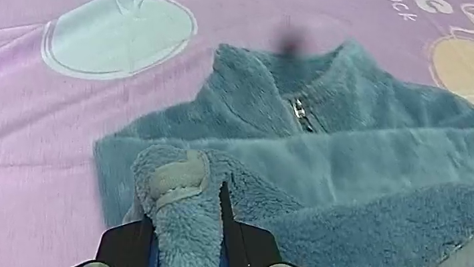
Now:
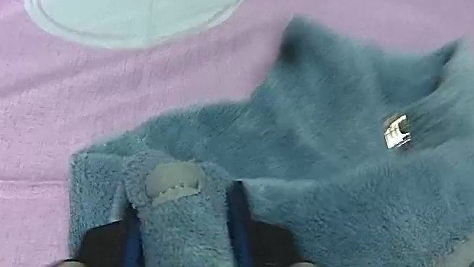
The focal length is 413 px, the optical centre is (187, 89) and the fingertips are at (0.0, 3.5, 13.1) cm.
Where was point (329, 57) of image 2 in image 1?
[240, 67]
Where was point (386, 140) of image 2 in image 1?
[288, 114]
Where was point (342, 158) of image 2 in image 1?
[255, 128]
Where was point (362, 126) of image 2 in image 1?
[263, 106]
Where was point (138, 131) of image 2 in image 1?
[131, 125]
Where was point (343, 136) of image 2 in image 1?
[253, 113]
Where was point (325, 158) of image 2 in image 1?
[246, 129]
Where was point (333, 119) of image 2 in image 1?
[247, 104]
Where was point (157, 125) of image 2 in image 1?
[141, 121]
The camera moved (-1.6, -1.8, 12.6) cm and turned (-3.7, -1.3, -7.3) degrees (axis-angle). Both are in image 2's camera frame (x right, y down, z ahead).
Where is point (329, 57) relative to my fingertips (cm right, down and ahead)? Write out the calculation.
Same point in image 1: (240, 67)
Lens distortion: too large to triangulate
Depth by eye ≈ 20.5 cm
Right of the camera ≈ 7.4 cm
Down from the camera ≈ -1.6 cm
Offset = (right, down, depth) - fingertips = (7.4, -1.6, 20.5) - (0.0, 3.5, 13.1) = (7.4, -5.1, 7.4) cm
Would the fingertips close on that exact spot? no
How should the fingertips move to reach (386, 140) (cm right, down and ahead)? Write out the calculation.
Same point in image 1: (288, 114)
Lens distortion: too large to triangulate
Depth by eye ≈ 18.2 cm
Right of the camera ≈ 9.6 cm
Down from the camera ≈ 2.5 cm
Offset = (right, down, depth) - fingertips = (9.6, 2.5, 18.2) - (0.0, 3.5, 13.1) = (9.6, -1.0, 5.1) cm
Would the fingertips close on that exact spot? no
